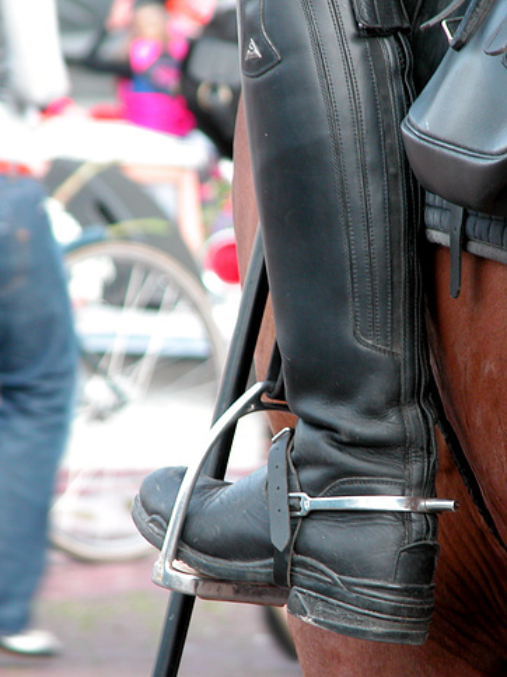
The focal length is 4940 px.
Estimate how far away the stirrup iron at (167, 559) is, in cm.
392.4
